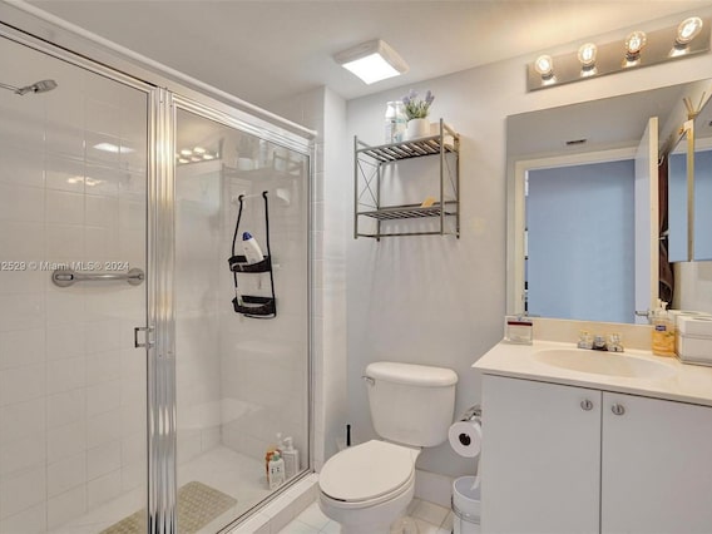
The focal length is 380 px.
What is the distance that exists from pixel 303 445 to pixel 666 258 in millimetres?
1961

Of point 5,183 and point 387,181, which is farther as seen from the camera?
point 387,181

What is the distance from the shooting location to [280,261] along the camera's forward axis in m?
2.12

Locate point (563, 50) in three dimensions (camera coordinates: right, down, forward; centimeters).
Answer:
(93, -97, 167)

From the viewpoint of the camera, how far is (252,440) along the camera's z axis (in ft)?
6.78

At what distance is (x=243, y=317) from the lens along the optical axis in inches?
81.9

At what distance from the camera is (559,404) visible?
1.20 meters

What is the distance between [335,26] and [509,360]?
4.96 ft

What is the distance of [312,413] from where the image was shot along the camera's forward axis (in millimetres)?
2170

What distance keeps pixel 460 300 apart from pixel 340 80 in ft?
4.34

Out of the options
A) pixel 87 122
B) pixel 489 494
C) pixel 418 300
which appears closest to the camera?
pixel 489 494

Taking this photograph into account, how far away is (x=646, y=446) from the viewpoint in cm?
107

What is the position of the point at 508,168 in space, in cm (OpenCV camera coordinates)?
(73, -47, 179)

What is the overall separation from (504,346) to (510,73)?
128 centimetres

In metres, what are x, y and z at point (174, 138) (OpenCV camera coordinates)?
(-0.73, -0.52, 1.57)

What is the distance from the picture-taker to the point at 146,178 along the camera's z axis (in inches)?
60.3

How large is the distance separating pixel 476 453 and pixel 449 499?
55 cm

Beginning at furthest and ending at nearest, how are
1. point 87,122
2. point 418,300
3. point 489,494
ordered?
point 418,300, point 87,122, point 489,494

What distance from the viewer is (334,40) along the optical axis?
1687 mm

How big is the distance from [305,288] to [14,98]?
4.60 feet

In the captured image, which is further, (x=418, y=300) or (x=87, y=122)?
(x=418, y=300)

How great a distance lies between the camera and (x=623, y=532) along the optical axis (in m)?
1.10
